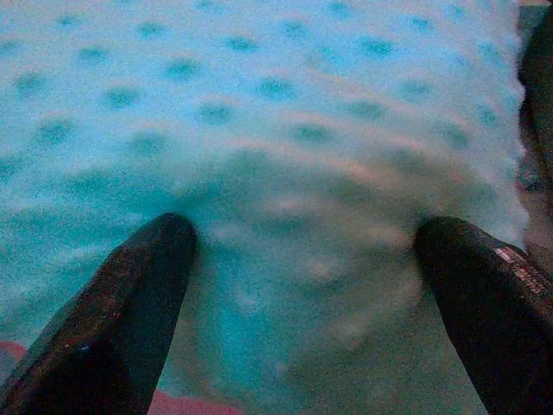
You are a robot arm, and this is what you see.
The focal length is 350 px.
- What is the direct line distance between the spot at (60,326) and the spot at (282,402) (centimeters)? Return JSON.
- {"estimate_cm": 6.3}
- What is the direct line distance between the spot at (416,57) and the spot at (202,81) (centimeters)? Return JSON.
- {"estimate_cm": 6.6}
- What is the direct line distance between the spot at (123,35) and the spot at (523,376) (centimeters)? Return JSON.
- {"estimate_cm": 13.0}
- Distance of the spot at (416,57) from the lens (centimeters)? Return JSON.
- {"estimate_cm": 10.9}
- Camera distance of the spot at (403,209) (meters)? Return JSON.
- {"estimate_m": 0.092}
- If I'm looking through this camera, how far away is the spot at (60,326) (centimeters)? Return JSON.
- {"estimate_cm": 6.0}
